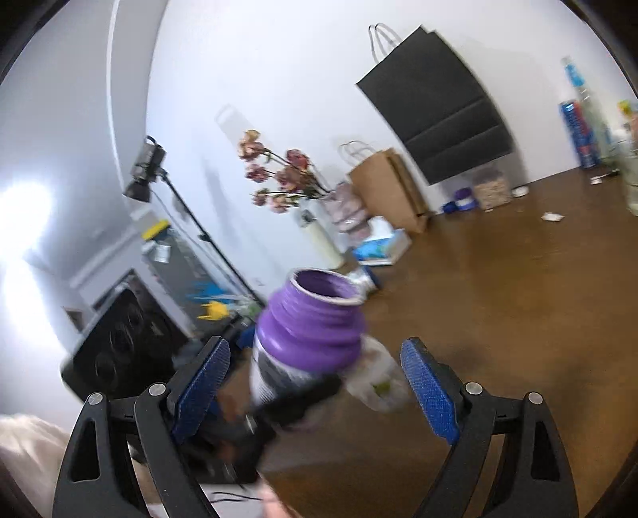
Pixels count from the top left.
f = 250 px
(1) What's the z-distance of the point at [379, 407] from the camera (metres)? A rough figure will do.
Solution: The camera is 0.26 m from the point at [379, 407].
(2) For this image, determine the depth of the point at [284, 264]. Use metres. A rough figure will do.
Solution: About 1.51 m from the camera.
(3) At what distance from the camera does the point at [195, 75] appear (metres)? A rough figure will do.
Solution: I'd estimate 0.86 m.
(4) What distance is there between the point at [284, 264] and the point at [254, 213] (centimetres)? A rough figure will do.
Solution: The distance is about 37 cm.
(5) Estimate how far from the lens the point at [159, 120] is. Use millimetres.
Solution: 1326 mm or so.
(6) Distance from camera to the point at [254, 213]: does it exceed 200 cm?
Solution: Nope
